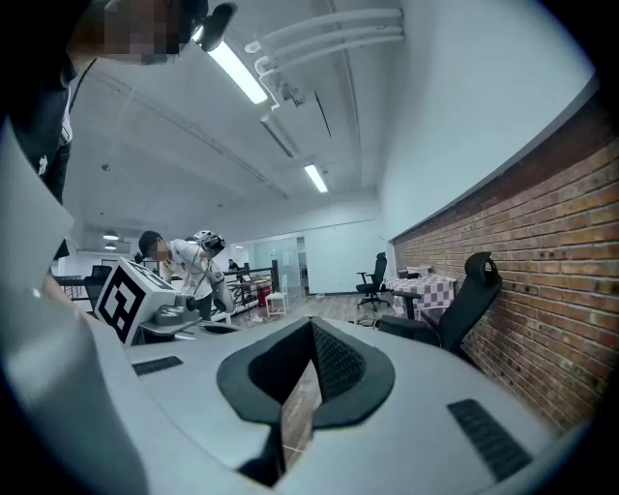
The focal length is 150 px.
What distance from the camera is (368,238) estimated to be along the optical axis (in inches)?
157.59

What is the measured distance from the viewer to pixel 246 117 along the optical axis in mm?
1711

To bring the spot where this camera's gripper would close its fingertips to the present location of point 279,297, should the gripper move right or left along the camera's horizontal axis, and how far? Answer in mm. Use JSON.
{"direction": "left", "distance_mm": 696}

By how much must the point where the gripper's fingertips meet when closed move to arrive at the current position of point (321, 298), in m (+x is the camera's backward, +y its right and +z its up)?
(-3.922, 0.287, -1.443)

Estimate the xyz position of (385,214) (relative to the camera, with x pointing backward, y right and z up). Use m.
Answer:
(-3.424, 1.860, 0.805)

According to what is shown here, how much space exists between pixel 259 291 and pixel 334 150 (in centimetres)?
380.3

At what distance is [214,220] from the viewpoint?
221.34 inches

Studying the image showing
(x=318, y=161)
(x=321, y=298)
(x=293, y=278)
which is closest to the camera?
(x=318, y=161)

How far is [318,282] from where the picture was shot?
173.00 inches

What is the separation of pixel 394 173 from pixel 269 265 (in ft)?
15.07

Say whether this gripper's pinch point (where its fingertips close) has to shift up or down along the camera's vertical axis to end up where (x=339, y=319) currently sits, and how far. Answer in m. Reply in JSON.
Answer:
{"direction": "down", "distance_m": 1.258}

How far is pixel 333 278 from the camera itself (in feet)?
13.94

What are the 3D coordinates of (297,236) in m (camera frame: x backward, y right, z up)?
(-4.787, -0.474, 0.317)

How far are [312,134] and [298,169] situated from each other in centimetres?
159.5

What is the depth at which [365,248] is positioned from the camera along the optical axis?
4009 millimetres

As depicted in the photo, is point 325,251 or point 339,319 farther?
point 325,251

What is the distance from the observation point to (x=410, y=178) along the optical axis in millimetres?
1561

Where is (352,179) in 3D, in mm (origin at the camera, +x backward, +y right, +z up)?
(-3683, 1103, 1807)

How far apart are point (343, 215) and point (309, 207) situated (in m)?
1.10

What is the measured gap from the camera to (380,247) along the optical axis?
12.728 feet

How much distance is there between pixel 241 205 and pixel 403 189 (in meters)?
5.20

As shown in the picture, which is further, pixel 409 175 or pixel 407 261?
pixel 407 261

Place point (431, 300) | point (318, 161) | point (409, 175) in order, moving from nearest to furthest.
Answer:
point (431, 300), point (409, 175), point (318, 161)

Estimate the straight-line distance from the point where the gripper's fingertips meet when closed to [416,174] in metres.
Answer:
1.96

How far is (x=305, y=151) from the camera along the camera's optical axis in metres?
2.09

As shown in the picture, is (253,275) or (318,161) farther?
(253,275)

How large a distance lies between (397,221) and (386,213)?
85.0 centimetres
